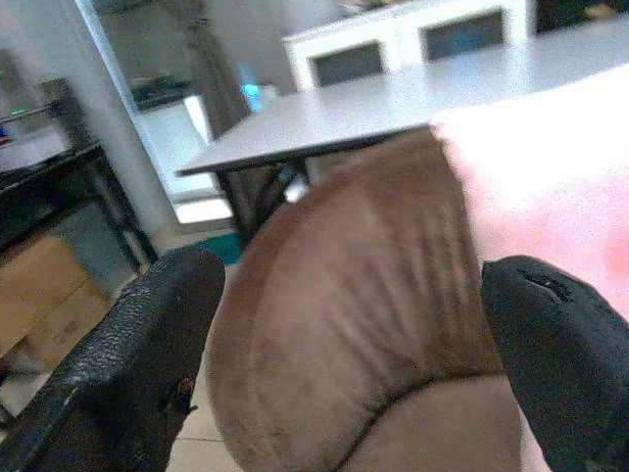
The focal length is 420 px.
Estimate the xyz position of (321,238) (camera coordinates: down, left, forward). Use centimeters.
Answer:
(0.4, -1.1, 60.4)

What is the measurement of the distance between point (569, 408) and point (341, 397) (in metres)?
0.55

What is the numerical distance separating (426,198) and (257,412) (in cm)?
37.4

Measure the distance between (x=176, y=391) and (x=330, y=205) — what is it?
56.4cm

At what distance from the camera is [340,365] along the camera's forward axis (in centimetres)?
58.4

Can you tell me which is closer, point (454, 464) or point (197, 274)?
point (197, 274)

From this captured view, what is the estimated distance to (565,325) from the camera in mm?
70

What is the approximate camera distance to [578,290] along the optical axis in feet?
0.25

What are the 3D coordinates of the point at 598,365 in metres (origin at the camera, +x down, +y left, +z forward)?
(0.020, -0.044, 0.064)

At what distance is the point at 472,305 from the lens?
0.61 metres

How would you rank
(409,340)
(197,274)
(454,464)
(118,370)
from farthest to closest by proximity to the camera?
1. (409,340)
2. (454,464)
3. (197,274)
4. (118,370)

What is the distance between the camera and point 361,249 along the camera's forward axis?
24.04 inches

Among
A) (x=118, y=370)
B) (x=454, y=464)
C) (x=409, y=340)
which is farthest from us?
(x=409, y=340)

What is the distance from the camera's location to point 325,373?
56.8 centimetres

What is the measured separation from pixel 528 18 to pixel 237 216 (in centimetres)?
95.4

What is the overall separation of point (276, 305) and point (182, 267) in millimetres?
478

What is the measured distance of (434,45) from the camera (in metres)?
1.23

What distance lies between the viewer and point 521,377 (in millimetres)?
85

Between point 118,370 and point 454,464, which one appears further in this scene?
point 454,464

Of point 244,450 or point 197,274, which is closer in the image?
point 197,274

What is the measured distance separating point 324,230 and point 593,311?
541mm

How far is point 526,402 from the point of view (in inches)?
3.36

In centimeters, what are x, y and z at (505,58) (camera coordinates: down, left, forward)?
(-42.6, -46.2, 99.6)
